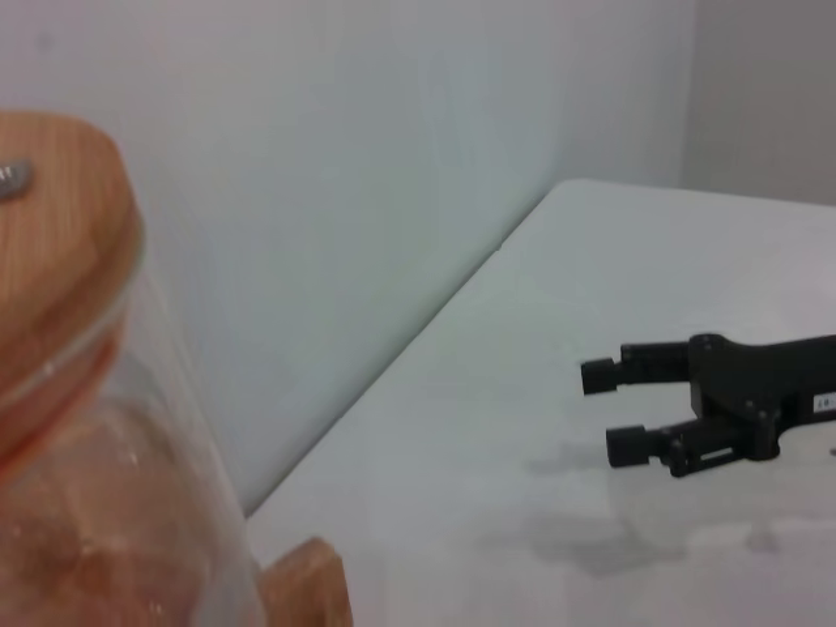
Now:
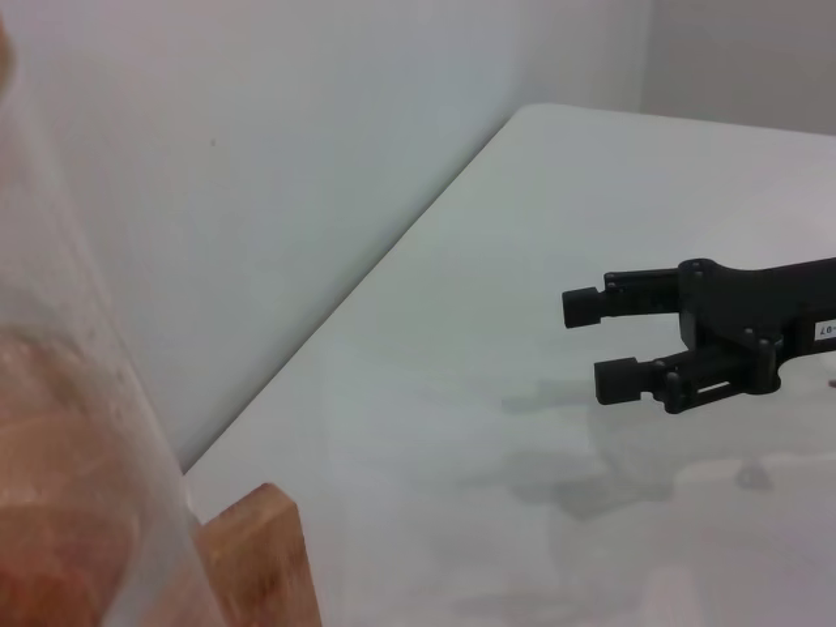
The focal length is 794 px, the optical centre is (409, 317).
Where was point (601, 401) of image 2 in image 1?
[612, 465]
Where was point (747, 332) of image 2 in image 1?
[748, 404]
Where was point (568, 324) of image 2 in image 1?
[586, 392]
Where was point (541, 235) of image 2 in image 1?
[570, 305]
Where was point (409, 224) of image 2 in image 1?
[445, 290]
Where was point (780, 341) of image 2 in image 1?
[778, 413]
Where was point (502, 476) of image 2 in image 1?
[524, 533]
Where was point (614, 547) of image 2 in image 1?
[628, 605]
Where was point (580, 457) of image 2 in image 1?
[599, 518]
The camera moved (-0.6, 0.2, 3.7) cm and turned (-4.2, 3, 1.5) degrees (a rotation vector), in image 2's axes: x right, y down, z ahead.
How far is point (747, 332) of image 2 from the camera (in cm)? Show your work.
Match in image 1: (748, 404)
Lens distortion: small
Corrected for the turn = (748, 404) rotated by (4.2, -3, -1.5) degrees = (700, 336)
Parallax in x = 700 - 747 = -47 px
Pixels from centre = 700 - 409 = 291 px
Depth = (focal length * move right - pixels from centre * move ahead) / parallax = (794 * (-0.6) - 291 * 3.7) / (-47) = (-476.4 - 1076.7) / (-47) = -1553.1 / (-47) = 33.0 cm
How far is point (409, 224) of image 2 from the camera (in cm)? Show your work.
Match in image 1: (445, 290)
Lens distortion: small
Corrected for the turn = (445, 290) rotated by (4.2, -3, -1.5) degrees = (402, 231)
Parallax in x = 402 - 409 = -7 px, too small to triangulate
Depth by eye: about 64.9 cm
